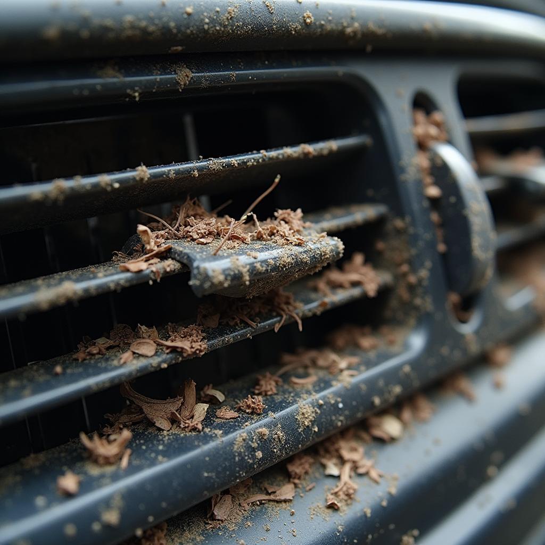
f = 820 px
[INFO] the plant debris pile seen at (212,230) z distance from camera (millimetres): 128
